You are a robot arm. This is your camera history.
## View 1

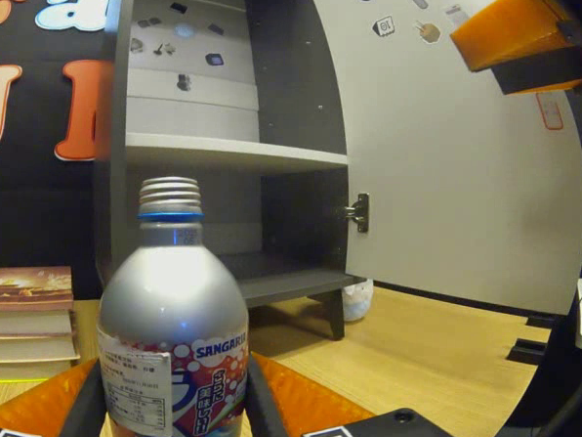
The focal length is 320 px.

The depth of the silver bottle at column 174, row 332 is 9 cm.
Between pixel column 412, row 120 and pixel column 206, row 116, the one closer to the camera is pixel column 412, row 120.
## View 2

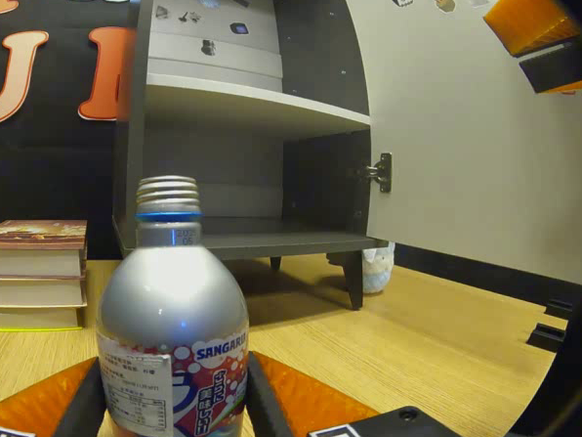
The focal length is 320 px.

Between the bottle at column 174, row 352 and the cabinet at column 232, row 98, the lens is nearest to the bottle.
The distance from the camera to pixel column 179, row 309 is 9 cm.
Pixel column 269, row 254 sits 37 cm from the camera.
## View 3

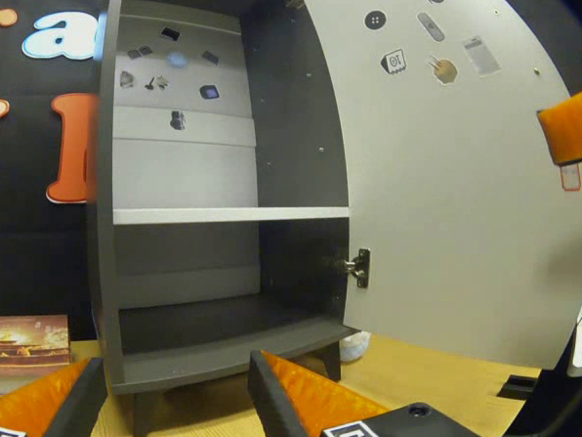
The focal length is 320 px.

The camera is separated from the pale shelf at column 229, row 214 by 33 cm.
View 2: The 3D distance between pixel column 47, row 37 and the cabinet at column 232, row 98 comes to 65 cm.
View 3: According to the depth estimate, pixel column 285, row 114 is 60 cm from the camera.
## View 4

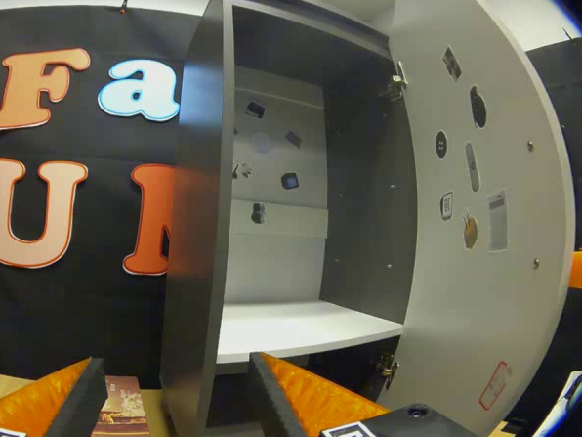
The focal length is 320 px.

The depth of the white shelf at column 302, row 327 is 49 cm.
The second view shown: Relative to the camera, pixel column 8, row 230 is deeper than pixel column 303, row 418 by 24 cm.
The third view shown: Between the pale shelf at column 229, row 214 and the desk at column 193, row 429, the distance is 34 cm.
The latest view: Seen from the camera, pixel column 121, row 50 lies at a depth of 71 cm.
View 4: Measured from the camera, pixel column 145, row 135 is 72 cm away.
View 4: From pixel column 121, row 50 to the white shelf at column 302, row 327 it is 95 cm.
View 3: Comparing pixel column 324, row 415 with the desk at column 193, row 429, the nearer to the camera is pixel column 324, row 415.
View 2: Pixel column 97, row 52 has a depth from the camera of 56 cm.
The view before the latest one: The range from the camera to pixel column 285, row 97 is 60 cm.
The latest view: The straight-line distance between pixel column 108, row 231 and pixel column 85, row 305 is 22 cm.
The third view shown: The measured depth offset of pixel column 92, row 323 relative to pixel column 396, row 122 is 19 cm.
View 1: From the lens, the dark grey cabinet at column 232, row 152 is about 35 cm away.
